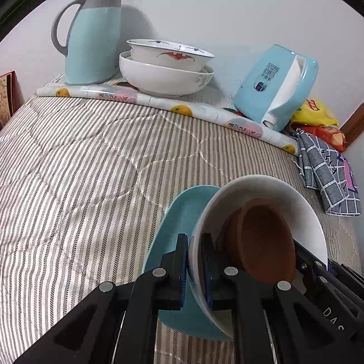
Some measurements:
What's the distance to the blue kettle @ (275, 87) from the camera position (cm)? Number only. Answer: 27.2
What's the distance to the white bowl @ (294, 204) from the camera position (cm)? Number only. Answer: 12.7
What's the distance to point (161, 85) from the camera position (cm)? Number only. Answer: 25.6
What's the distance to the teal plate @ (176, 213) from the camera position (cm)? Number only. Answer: 14.9
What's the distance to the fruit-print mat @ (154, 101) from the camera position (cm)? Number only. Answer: 27.6
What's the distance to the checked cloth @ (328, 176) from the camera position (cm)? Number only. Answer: 24.9
